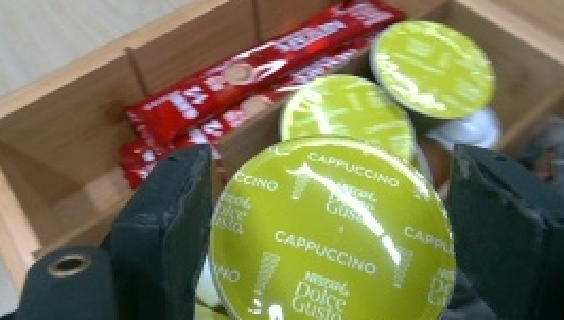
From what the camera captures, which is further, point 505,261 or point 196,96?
point 196,96

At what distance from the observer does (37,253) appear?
155 millimetres

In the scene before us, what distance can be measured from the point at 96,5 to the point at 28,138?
180 millimetres

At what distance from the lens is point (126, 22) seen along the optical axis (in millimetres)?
332

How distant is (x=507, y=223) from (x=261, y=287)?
43mm

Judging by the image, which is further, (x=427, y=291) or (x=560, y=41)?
(x=560, y=41)

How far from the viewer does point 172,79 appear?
23.3 cm

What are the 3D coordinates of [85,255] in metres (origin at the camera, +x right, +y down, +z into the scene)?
(-0.028, 0.014, 0.067)

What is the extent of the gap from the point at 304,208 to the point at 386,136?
0.107 meters

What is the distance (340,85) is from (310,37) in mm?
53

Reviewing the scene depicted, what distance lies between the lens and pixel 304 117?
0.593 ft

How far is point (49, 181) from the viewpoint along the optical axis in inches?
8.85

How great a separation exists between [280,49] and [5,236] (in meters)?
0.140

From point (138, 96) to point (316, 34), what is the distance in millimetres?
94

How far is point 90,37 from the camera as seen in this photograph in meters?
0.325

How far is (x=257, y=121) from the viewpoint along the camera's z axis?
0.182 metres

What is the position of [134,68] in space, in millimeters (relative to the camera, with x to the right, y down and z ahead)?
(-69, -43, 215)

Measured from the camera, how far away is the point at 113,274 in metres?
0.064

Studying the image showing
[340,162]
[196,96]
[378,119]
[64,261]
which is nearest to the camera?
[64,261]

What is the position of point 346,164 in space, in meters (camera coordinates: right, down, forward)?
(0.012, 0.001, 0.087)

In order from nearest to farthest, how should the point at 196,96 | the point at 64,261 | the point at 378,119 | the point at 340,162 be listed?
the point at 64,261
the point at 340,162
the point at 378,119
the point at 196,96

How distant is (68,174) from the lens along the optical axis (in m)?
0.231

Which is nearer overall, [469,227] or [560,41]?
[469,227]
